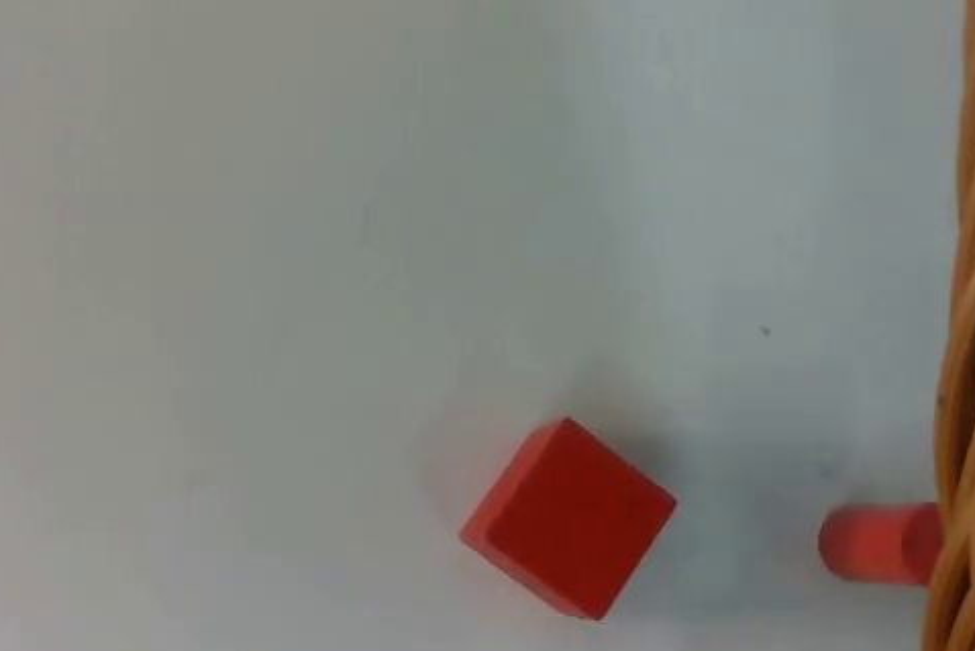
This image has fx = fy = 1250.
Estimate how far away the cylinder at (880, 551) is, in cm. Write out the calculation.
True size ≈ 2.7 cm
Edges: (880, 505), (880, 582)
Apparent size = 582 - 505 = 77 px
Distance = focal length * true size / apparent size = 1250 * 2.7 / 77 = 43.8 cm
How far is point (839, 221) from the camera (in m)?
0.494
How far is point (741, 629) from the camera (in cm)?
46.5
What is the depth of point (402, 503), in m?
0.436
